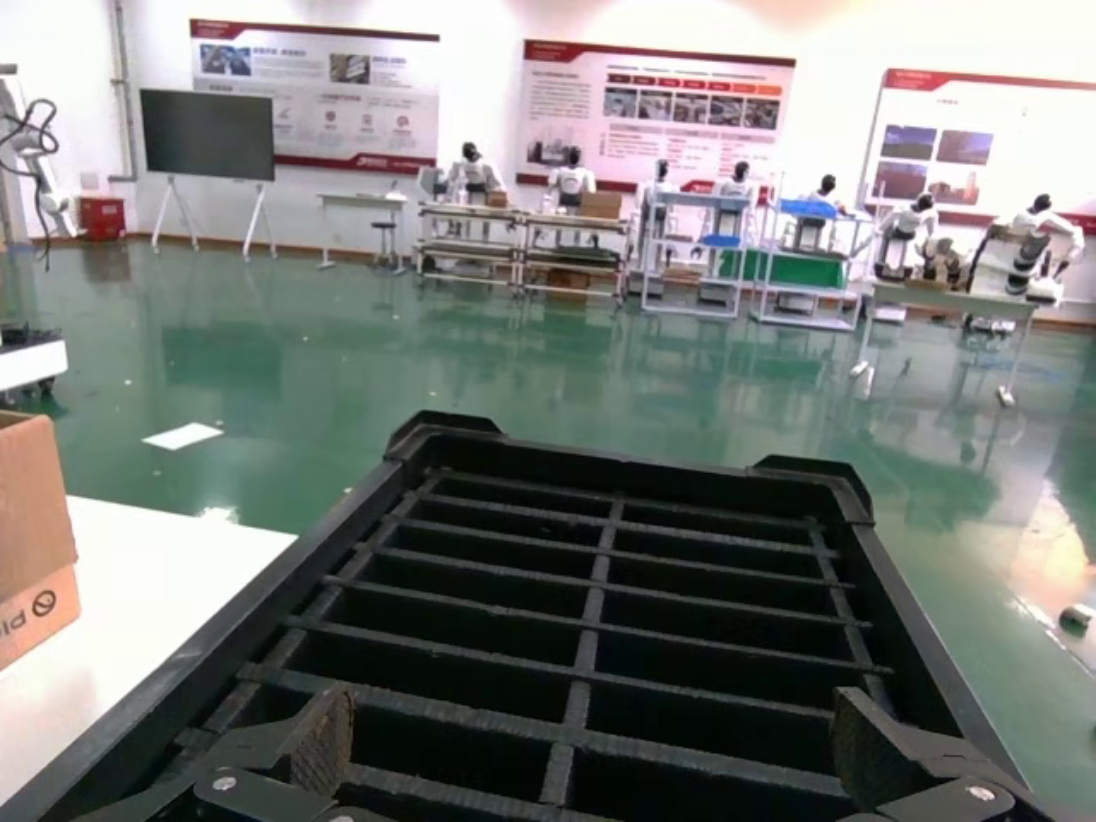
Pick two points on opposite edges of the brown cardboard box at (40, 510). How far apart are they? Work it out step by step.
Physical span ≈ 16.5 cm
Opposite edges: (40, 416), (40, 643)
Span in pixels = 643 - 416 = 227 px
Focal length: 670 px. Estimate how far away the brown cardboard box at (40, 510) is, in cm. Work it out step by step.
Distance from the camera = focal length · physical span / span in pixels = 670 · 16.5 / 227 = 48.7 cm
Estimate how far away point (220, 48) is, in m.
5.931
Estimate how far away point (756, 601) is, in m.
0.399
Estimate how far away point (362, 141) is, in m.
6.107
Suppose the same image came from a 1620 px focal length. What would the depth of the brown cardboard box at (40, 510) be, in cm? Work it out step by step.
Distance from the camera = focal length · physical span / span in pixels = 1620 · 16.5 / 227 = 117.8 cm
